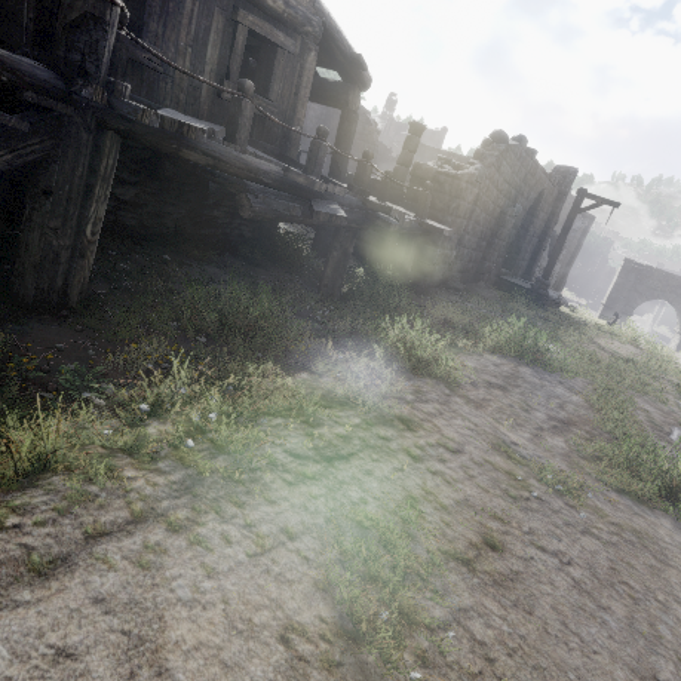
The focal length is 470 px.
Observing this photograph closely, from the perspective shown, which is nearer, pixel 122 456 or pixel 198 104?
pixel 122 456

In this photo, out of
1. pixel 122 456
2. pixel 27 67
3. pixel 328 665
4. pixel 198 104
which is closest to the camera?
pixel 328 665

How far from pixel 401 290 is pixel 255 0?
221 inches

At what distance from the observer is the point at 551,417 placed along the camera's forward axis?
6104 mm

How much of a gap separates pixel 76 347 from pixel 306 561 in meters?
2.95

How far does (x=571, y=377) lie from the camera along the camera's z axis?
26.7 feet

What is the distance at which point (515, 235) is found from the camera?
63.5 feet

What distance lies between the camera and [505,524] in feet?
11.8

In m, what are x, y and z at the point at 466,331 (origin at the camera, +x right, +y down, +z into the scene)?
(2.46, -0.20, 8.95)

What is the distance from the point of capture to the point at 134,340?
4907 millimetres

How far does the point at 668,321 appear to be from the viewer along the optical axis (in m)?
70.9

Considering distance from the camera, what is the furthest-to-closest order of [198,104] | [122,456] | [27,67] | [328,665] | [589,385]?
[589,385], [198,104], [27,67], [122,456], [328,665]

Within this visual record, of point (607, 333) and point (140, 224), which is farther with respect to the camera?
point (607, 333)

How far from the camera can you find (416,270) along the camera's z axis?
39.7ft

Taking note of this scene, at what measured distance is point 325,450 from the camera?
3.79 metres

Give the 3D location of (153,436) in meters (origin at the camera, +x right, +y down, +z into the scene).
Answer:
(-1.25, 0.64, 3.43)

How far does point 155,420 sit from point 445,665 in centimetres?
244

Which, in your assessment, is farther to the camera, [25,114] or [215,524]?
[25,114]

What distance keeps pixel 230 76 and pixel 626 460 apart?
8112 mm

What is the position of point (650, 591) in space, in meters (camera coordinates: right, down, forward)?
(2.22, 1.78, 3.33)

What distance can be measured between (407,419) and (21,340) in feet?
11.3

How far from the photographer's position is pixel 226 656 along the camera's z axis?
2.14m

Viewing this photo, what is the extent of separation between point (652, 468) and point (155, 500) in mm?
4980
